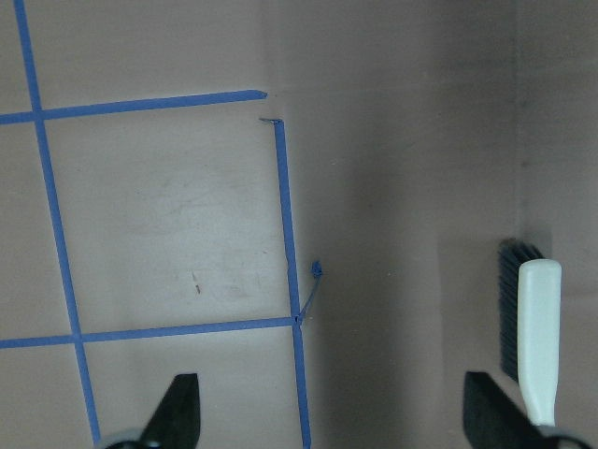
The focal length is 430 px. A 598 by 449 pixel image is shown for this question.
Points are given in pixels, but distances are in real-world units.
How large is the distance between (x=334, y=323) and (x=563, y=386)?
0.27m

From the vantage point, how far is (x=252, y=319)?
46.9cm

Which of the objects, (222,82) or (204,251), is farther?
(204,251)

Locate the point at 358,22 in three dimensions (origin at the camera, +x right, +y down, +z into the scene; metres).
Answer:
(0.055, -0.196, 0.418)

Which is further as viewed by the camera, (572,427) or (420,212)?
(572,427)

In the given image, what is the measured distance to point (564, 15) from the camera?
415mm

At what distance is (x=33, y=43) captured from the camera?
0.42m

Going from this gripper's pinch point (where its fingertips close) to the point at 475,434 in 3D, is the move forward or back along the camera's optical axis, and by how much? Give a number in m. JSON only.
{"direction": "back", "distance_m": 0.024}

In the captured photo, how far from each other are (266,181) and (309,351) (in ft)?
0.63

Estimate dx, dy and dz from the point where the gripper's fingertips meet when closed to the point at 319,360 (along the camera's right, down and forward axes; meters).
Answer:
(0.007, 0.090, 0.316)

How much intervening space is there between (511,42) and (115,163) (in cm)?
41.0

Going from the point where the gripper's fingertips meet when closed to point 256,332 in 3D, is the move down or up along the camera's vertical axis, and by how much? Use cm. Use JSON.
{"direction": "down", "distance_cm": 5.8}

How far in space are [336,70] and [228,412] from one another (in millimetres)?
384

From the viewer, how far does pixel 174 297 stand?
465 millimetres

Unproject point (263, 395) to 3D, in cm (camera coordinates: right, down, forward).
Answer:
(-4.3, 18.8, 48.3)

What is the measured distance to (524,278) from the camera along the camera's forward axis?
0.40 m

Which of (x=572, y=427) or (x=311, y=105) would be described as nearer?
(x=311, y=105)

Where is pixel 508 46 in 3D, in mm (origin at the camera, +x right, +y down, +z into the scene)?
(202, -175, 420)

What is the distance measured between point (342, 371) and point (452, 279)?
0.16 m

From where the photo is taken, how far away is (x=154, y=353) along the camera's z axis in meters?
0.47

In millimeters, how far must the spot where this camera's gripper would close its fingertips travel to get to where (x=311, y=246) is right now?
297

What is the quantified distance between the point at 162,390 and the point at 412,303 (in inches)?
11.52

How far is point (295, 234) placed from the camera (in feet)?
1.49

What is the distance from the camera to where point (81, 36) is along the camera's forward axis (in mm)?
421

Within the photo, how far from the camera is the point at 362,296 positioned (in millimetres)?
464
